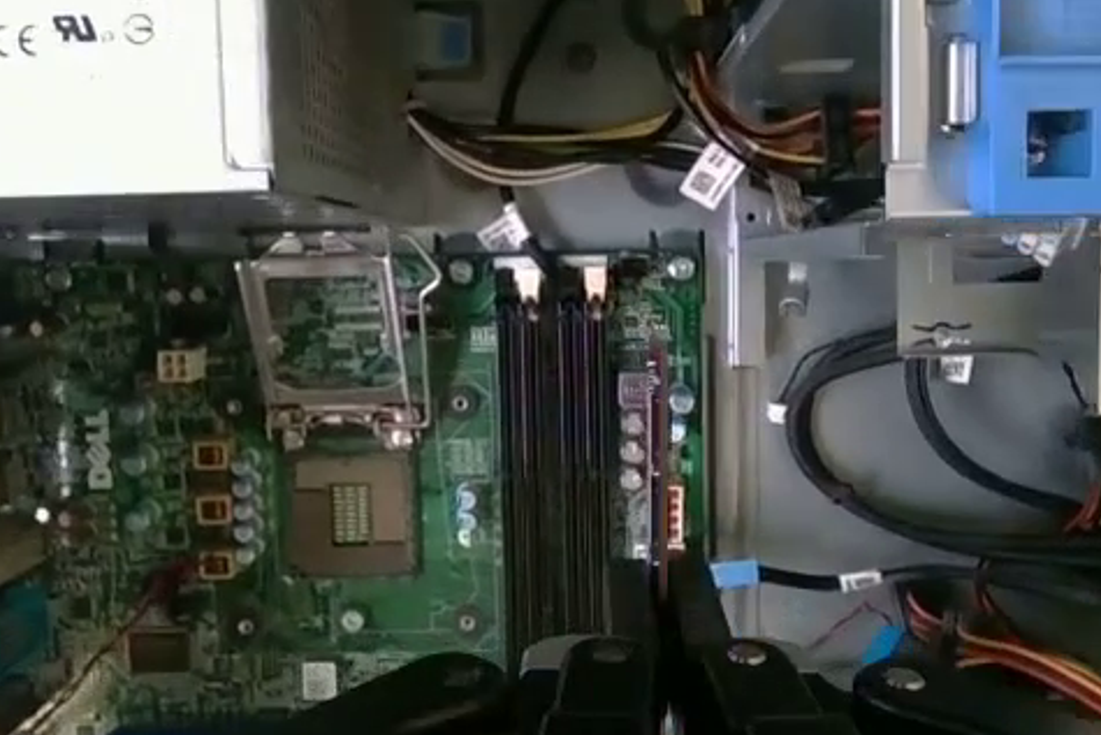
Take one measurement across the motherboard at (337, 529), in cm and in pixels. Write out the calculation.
Physical size ≈ 22.2 cm
Opposite edges: (44, 546), (706, 509)
Apparent size = √((706 - 44)² + (546 - 509)²) = 663 px
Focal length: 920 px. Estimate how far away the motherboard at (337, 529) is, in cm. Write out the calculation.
Distance = focal length · physical size / apparent size = 920 · 22.2 / 663 = 30.8 cm
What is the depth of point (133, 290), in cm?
29.7
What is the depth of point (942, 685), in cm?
10.7
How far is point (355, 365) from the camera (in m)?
0.30
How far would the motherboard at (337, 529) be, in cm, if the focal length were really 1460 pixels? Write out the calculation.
Distance = focal length · physical size / apparent size = 1460 · 22.2 / 663 = 48.9 cm
